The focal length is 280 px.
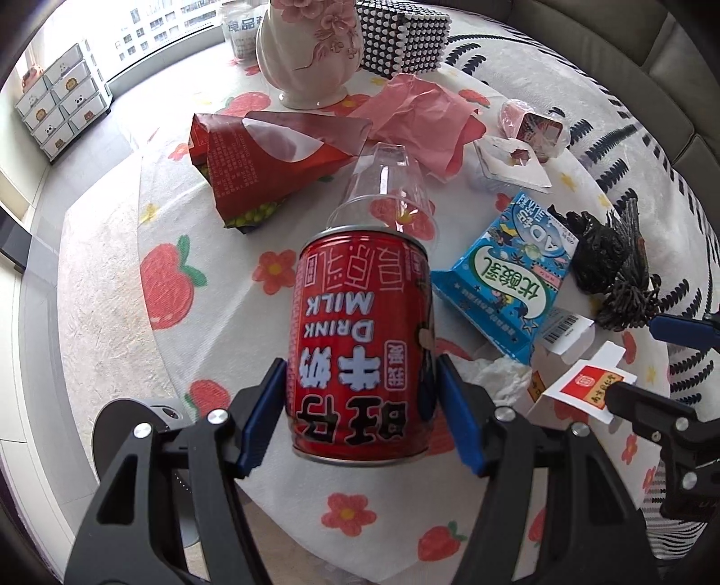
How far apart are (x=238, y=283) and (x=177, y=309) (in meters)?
0.055

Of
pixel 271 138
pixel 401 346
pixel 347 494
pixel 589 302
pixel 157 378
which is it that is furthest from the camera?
pixel 157 378

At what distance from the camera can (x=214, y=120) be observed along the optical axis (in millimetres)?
144

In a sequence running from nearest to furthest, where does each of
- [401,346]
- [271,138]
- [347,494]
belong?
[401,346] → [347,494] → [271,138]

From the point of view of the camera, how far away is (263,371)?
0.541 feet

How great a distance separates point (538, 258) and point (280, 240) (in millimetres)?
186

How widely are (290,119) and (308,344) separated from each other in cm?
23.1

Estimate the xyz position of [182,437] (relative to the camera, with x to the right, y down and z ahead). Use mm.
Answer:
(-58, 47, 67)

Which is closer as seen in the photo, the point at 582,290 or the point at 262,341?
the point at 262,341

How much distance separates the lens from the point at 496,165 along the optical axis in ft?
0.678

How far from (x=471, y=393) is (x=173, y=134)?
0.405 metres

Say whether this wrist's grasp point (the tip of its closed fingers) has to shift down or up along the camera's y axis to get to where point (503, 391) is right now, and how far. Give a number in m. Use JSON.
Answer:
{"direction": "down", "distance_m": 0.023}

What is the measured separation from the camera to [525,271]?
155 mm

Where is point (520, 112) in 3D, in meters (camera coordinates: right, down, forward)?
(0.171, -0.193, 0.214)

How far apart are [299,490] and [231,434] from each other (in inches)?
4.18

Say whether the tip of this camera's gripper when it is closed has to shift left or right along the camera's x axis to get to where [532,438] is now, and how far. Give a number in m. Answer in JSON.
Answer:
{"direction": "right", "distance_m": 0.050}

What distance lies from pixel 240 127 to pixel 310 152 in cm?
5.7

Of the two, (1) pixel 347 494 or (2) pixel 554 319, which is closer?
(1) pixel 347 494

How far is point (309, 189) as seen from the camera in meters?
0.217

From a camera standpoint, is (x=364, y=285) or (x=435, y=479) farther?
(x=435, y=479)

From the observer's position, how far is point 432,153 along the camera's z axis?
199 millimetres

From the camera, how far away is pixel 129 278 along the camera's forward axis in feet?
1.945

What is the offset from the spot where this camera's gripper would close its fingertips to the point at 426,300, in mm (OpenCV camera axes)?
(26, -31, -23)

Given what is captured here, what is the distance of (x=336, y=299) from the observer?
97 millimetres

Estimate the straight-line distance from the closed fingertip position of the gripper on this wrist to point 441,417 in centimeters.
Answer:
7.4

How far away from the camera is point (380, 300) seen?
0.096 meters

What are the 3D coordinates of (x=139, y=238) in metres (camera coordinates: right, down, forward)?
(-0.211, -0.051, 0.196)
